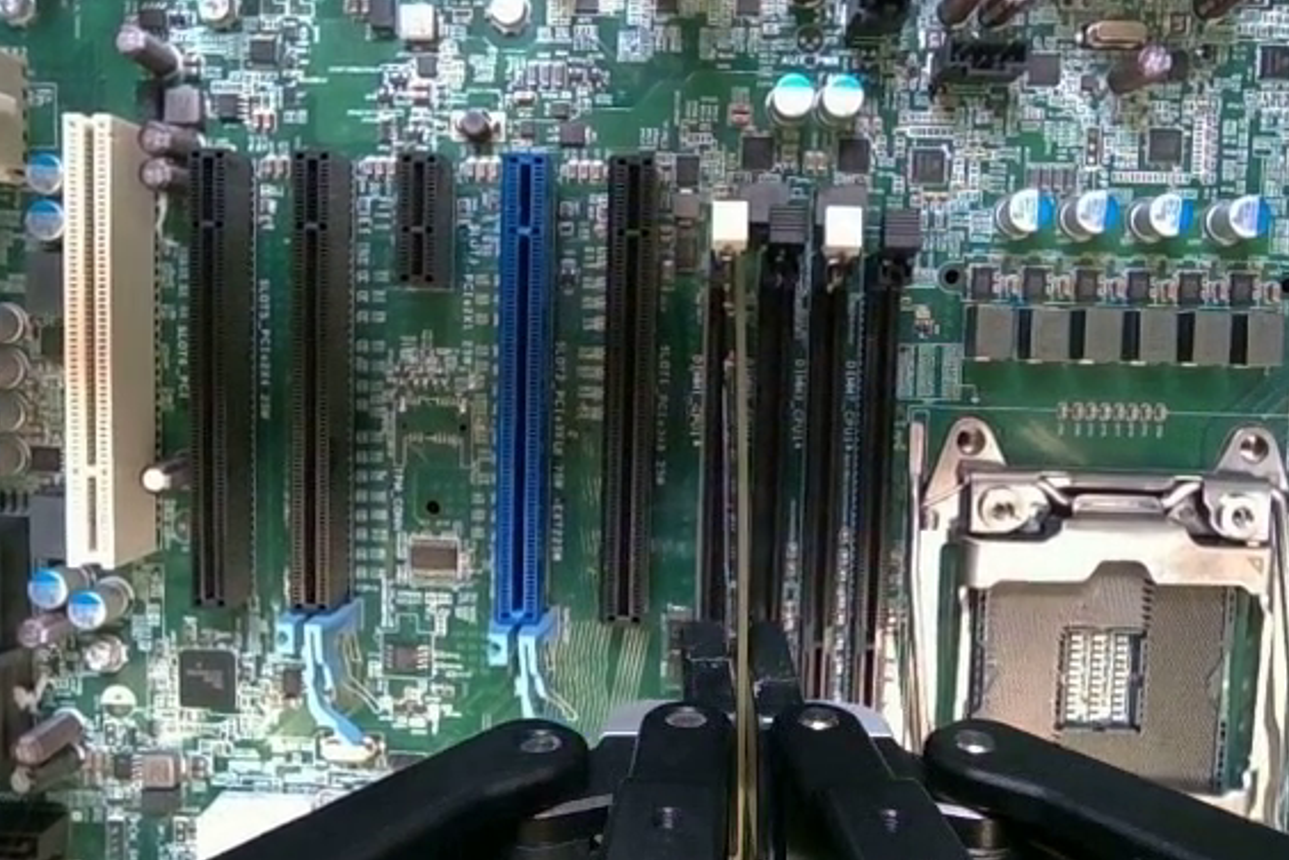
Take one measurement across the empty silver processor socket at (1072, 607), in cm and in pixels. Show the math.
Physical size ≈ 7.2 cm
Opposite edges: (913, 598), (1269, 619)
Size in pixels = √((1269 − 913)² + (619 − 598)²) = 357 px
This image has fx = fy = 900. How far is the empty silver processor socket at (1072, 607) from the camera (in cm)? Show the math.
Depth = focal length × physical size ÷ size in pixels = 900 × 7.2 ÷ 357 = 18.2 cm
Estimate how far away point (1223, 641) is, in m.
0.18
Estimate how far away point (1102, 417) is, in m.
0.18
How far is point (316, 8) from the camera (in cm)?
17.8
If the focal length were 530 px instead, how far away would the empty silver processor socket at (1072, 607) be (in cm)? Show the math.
Depth = focal length × physical size ÷ size in pixels = 530 × 7.2 ÷ 357 = 10.7 cm
